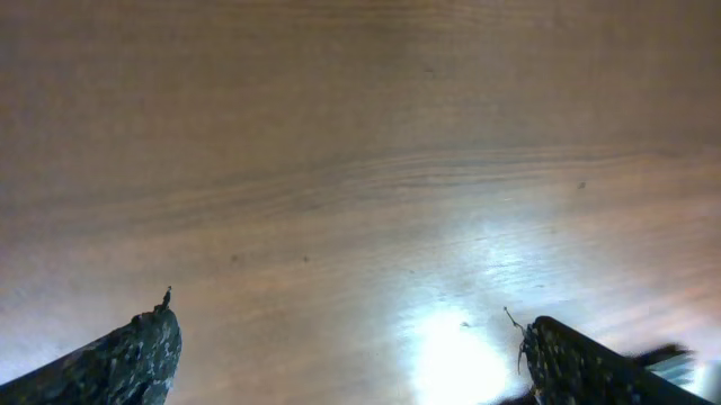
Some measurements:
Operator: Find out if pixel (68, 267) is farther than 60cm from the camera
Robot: no
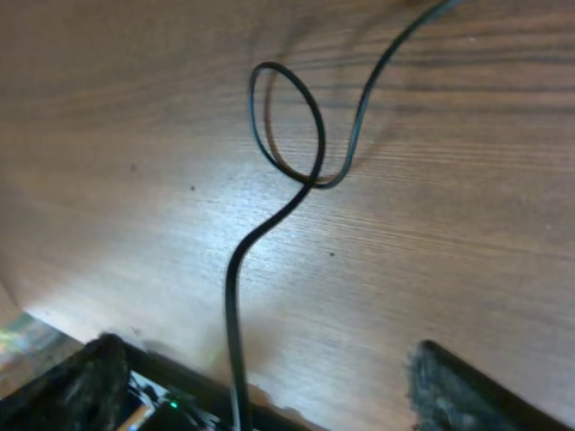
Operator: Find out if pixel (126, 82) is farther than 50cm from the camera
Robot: no
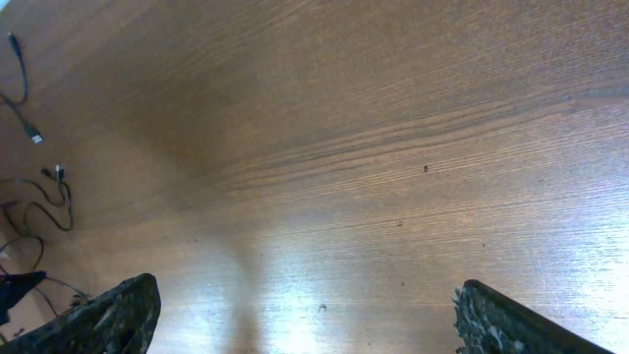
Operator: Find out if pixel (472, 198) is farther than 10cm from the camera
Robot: yes
